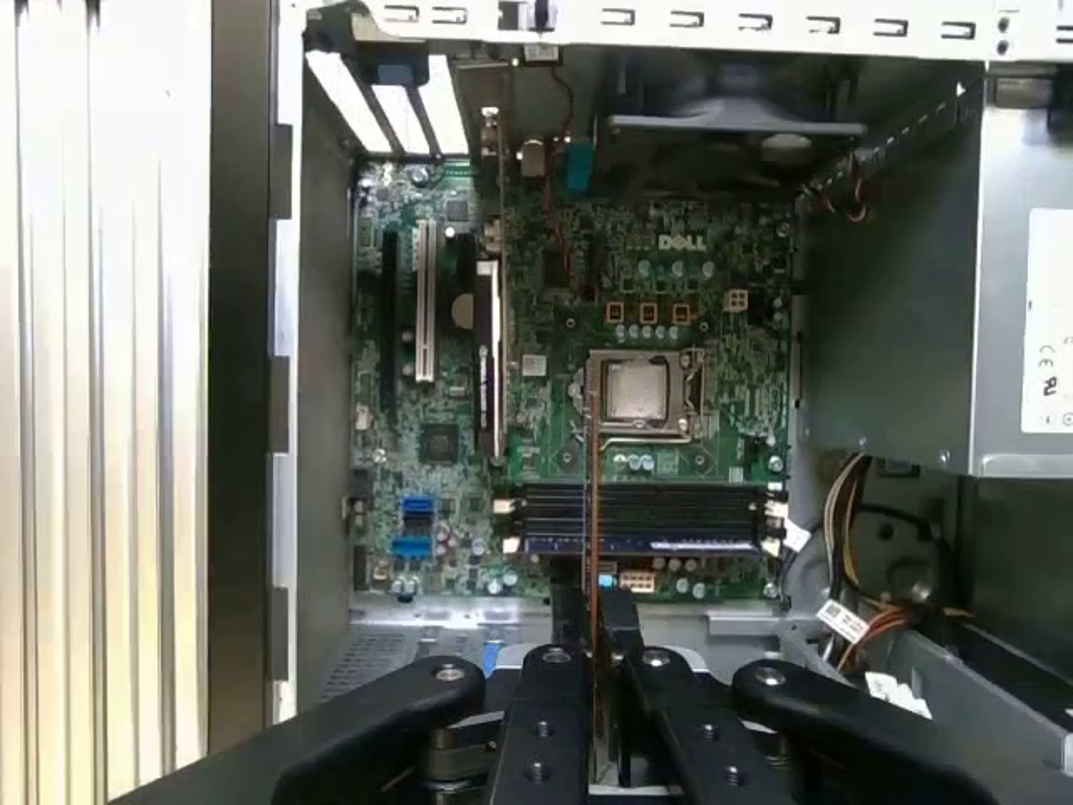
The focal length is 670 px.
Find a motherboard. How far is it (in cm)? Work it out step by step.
Pixel: (658, 297)
Edges: (353, 377), (787, 385)
Size in pixels = sqrt((787 - 353)^2 + (385 - 377)^2) = 434 px
True size: about 24.4 cm
Depth = focal length * true size / size in pixels = 670 * 24.4 / 434 = 37.7 cm
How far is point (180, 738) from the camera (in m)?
0.393
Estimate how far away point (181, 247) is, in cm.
37.7
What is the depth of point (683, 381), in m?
0.370
